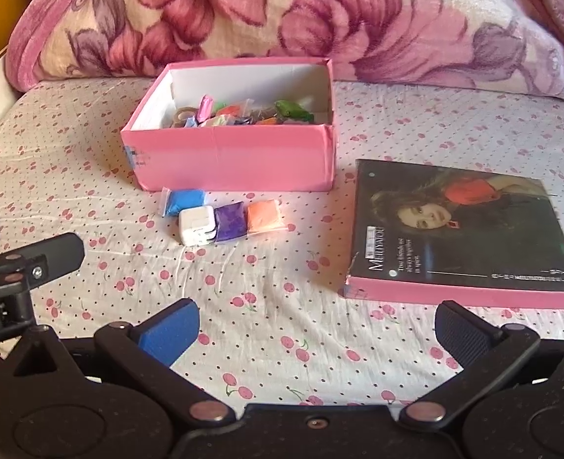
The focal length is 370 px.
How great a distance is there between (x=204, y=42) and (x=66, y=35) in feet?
1.26

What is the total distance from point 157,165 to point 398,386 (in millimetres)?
374

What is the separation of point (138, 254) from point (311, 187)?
0.754ft

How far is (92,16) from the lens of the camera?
64.7 centimetres

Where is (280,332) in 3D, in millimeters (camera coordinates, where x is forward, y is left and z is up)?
(348, 3, -100)

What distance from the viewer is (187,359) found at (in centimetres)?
34.3

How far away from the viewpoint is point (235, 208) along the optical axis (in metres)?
0.44

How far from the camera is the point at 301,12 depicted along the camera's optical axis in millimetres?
561

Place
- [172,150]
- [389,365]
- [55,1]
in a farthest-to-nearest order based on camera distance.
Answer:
[55,1], [172,150], [389,365]

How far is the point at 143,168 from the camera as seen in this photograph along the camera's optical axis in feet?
1.47

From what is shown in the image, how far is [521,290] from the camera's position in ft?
0.99

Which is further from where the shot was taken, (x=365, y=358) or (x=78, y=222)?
(x=78, y=222)

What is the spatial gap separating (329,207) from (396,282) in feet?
0.48

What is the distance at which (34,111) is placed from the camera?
2.267 ft

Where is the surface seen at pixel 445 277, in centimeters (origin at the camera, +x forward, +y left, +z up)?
(32.4, -15.6, -4.6)

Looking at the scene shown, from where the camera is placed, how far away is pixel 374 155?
0.51 meters

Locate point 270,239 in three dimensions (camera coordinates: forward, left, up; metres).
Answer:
(0.421, 0.014, -0.011)

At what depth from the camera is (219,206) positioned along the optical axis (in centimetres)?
45.8

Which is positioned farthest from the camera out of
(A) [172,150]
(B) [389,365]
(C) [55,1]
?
(C) [55,1]

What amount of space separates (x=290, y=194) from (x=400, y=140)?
204mm

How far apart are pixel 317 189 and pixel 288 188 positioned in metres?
0.04

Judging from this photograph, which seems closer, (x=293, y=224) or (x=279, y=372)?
(x=279, y=372)

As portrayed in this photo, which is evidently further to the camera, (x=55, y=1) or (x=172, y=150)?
(x=55, y=1)
